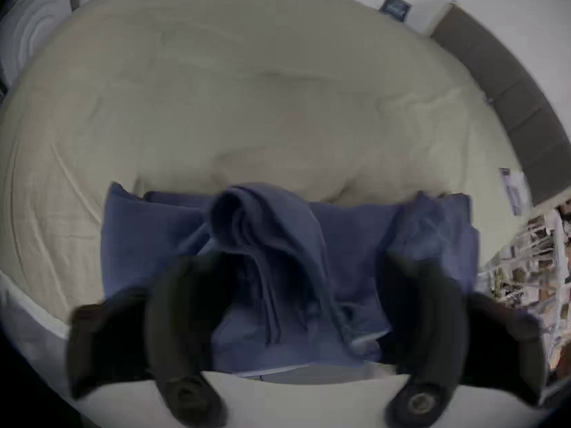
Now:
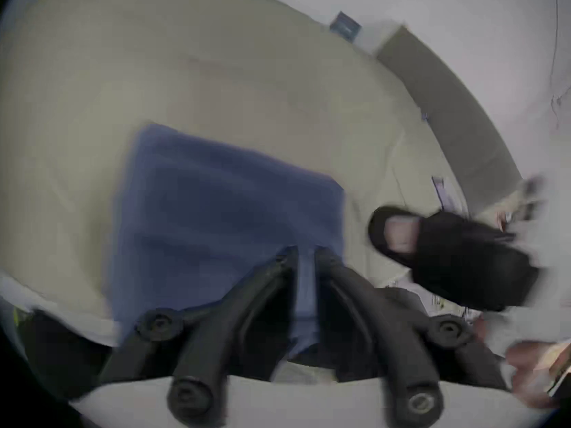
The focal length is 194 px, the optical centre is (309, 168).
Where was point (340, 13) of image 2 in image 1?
out of view
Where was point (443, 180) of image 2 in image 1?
[509, 170]
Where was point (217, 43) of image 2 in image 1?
[291, 45]
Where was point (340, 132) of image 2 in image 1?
[430, 134]
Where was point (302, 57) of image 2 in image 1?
[374, 50]
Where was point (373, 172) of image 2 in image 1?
[460, 173]
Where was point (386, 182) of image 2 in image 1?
[470, 182]
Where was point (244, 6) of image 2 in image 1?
out of view
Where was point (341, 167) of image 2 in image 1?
[437, 174]
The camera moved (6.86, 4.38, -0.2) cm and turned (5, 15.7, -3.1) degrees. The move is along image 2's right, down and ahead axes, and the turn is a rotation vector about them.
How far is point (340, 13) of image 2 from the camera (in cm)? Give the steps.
In image 1: out of view, so can't triangulate
Depth ~ 90.5 cm
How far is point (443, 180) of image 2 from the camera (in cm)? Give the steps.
In image 1: (509, 170)
Lens distortion: too large to triangulate
Depth ~ 59.8 cm
